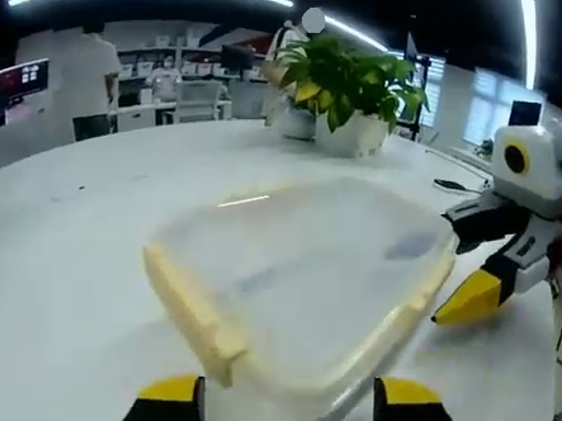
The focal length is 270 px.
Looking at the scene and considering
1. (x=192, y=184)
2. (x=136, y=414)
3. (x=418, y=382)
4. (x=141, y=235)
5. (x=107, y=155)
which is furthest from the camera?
(x=107, y=155)

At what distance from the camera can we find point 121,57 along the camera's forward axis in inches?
150.05

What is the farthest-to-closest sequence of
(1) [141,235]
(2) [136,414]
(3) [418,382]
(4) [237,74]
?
(4) [237,74], (1) [141,235], (3) [418,382], (2) [136,414]

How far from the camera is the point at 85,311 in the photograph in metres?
0.14

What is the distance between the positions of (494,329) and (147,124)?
9.729 ft

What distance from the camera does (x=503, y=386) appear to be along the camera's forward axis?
11.1cm

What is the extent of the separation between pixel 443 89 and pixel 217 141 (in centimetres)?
550.4

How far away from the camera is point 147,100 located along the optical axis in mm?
4408

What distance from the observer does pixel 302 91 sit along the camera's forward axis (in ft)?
1.80

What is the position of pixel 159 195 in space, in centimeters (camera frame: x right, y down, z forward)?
(-15.8, -2.3, 32.4)

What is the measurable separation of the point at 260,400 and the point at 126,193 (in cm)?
32.1

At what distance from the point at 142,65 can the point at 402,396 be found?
5648 mm

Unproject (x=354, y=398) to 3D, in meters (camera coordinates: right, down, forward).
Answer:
(0.040, 0.100, 0.114)

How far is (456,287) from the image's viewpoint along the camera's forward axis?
0.21 metres

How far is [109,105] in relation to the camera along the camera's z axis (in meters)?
2.01

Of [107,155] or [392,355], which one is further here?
[107,155]

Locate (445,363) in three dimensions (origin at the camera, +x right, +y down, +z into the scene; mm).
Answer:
(114, 100, 135)

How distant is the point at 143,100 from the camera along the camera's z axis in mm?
4364

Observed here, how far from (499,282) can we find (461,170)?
104.2 centimetres

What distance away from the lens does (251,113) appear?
2.60m

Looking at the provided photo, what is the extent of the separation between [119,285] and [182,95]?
9.152 ft

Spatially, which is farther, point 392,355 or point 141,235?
point 141,235

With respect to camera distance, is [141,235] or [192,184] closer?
[141,235]
